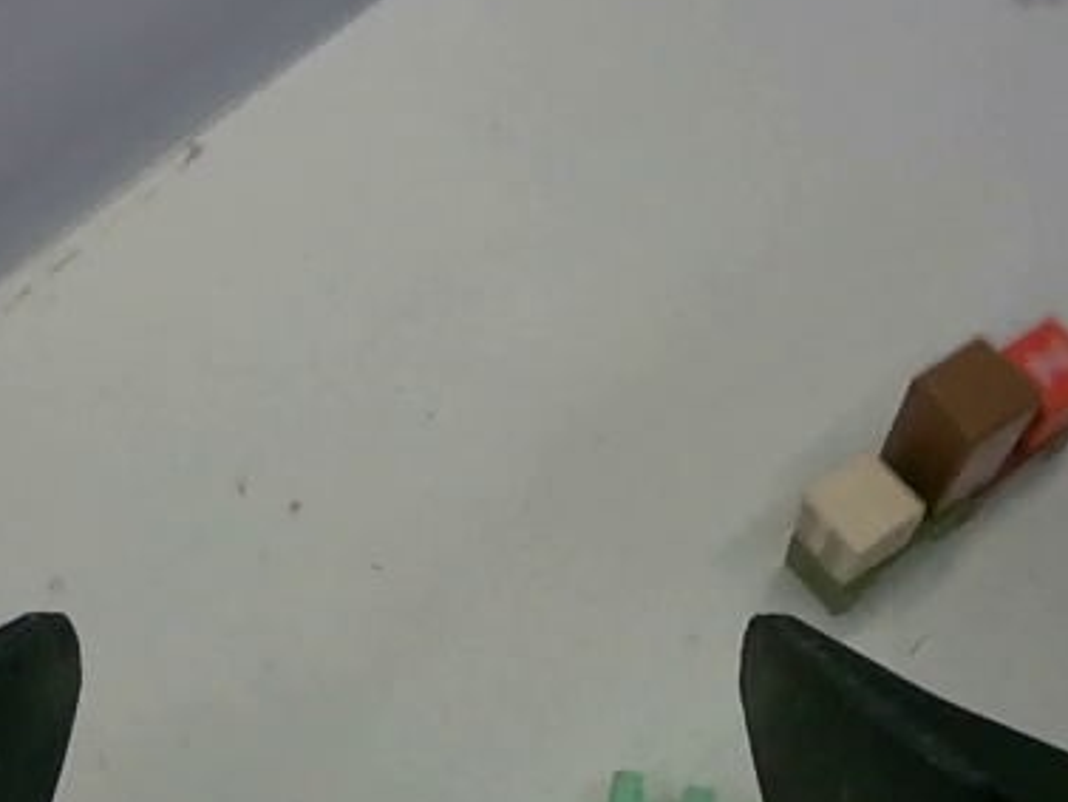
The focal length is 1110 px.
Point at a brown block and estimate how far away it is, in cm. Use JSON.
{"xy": [964, 412], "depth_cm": 35.1}
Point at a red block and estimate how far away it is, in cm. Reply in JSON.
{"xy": [1066, 369], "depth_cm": 38.7}
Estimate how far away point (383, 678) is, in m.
0.44
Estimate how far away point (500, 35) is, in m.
0.57
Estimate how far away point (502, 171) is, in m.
0.54
